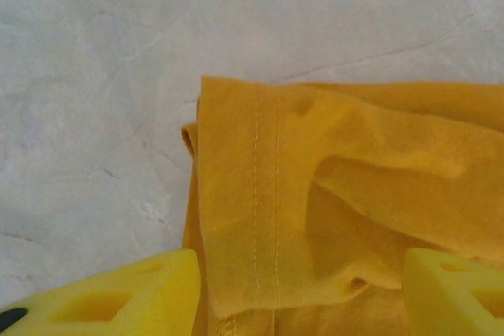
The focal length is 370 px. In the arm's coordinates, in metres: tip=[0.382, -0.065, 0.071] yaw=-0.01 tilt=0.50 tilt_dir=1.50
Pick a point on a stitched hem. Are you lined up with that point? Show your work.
Stitched hem: at (265, 212)
Spot straight below the gripper: (297, 246)
Offset right in the image ≈ -0.009 m
Offset up in the image ≈ 0.011 m
Image right, in the arm's axes = (cos(yaw), sin(yaw)) = (cos(-0.01), sin(-0.01)) = (1.000, -0.010)
Image up, in the arm's axes = (-sin(yaw), cos(yaw)) = (0.010, 1.000)
Move = offset right × image right + offset up × image up = -0.009 × (1.000, -0.010) + 0.011 × (0.010, 1.000) = (-0.009, 0.011) m
Goal = tip + move = (0.382, -0.065) + (-0.009, 0.011) = (0.373, -0.054) m
Distance to move = √((-0.009)² + 0.011²) = 0.014 m
Lined up (within 0.02 m)? 0.014 < 0.02, so yes
